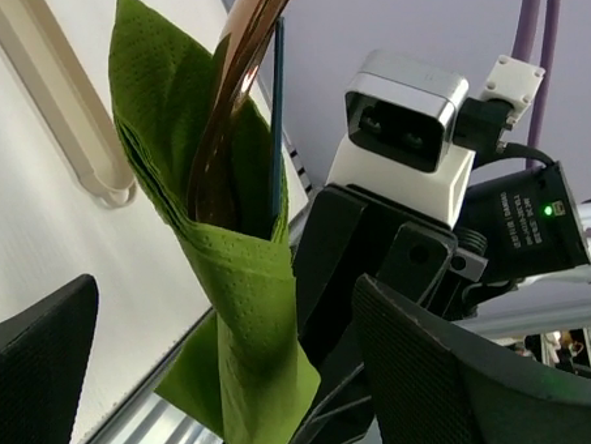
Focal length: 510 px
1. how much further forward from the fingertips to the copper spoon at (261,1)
2.6 cm
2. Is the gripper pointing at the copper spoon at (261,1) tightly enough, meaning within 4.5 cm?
no
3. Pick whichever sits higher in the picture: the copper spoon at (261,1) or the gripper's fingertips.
the copper spoon at (261,1)
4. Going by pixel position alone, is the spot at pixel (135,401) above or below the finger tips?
below
